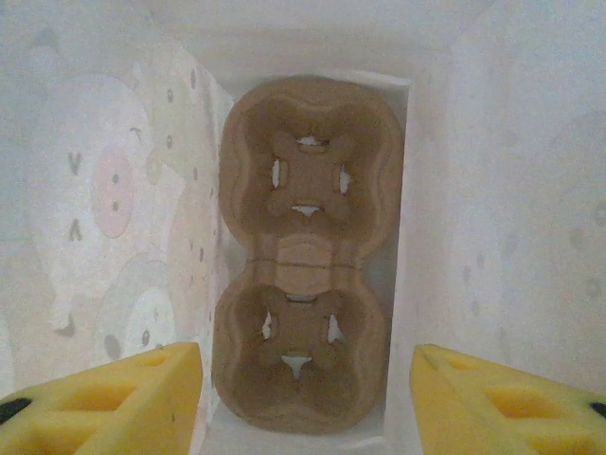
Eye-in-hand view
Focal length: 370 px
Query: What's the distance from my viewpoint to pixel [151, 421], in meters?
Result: 0.066 m
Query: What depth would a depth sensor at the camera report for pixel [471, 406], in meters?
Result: 0.063 m
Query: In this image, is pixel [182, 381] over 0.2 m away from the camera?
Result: no
